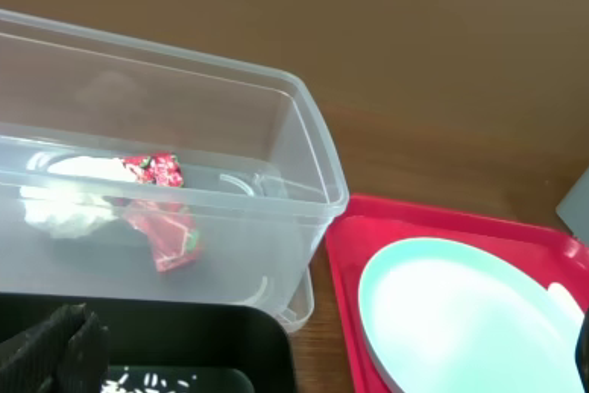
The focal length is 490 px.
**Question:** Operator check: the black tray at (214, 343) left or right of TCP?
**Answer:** left

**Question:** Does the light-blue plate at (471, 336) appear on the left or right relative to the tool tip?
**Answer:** right

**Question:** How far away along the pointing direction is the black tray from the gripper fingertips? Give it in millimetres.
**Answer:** 124 millimeters

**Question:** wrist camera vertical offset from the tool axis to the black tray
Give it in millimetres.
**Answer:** down 136 millimeters

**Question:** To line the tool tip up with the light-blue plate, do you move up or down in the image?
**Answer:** down

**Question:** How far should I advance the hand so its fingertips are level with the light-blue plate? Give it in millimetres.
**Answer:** 193 millimeters

